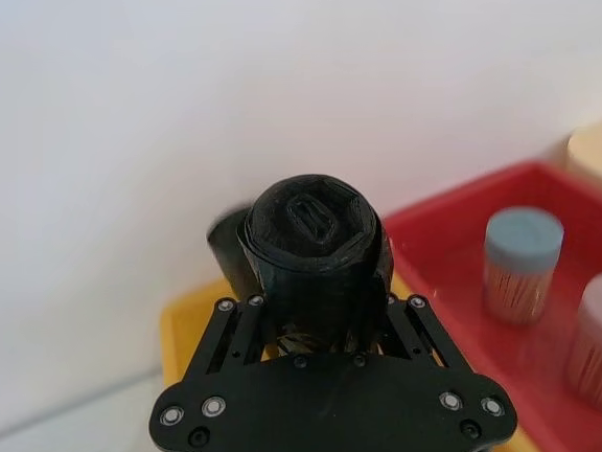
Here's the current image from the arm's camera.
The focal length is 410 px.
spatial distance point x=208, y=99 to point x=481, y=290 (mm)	258
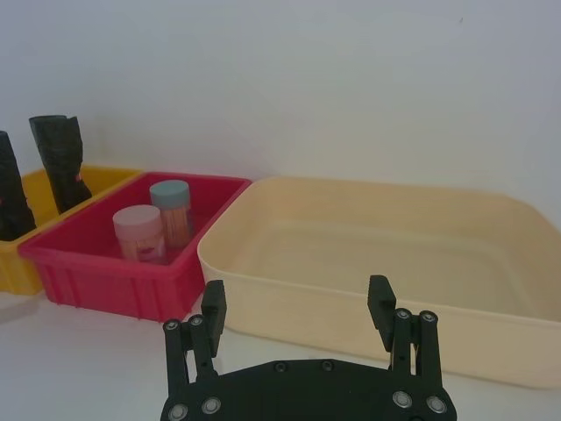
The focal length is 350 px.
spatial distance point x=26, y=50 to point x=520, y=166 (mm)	715
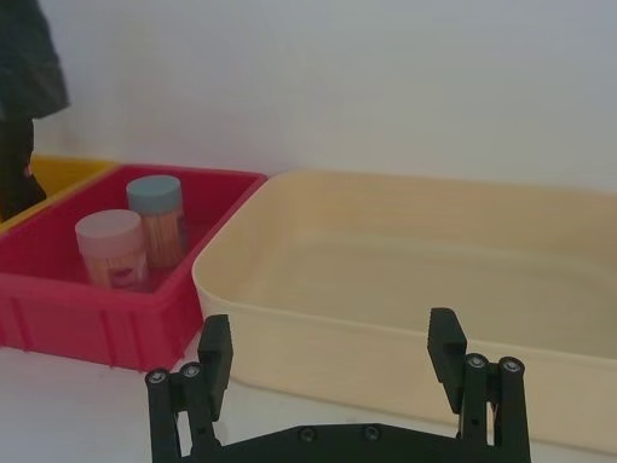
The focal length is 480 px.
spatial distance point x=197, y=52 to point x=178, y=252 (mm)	206
